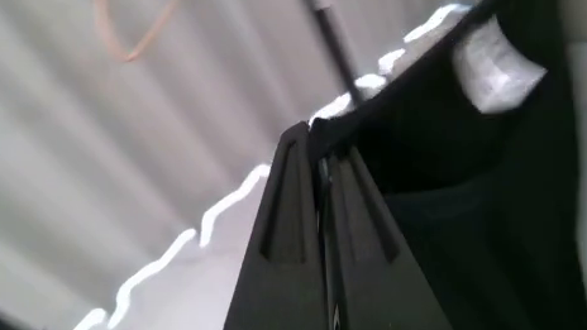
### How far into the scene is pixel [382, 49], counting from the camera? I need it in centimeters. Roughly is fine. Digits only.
179

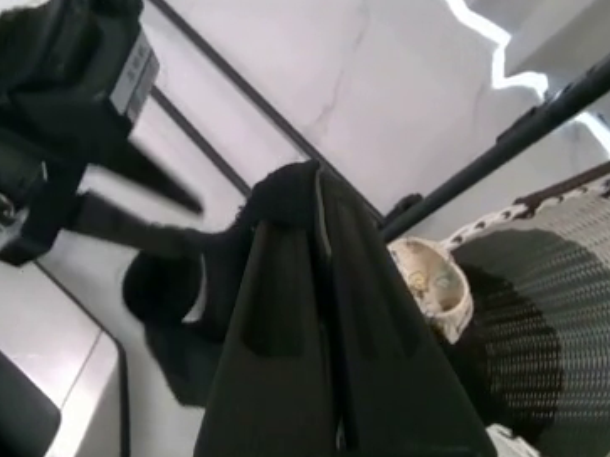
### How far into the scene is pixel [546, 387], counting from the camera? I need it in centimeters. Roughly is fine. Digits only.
94

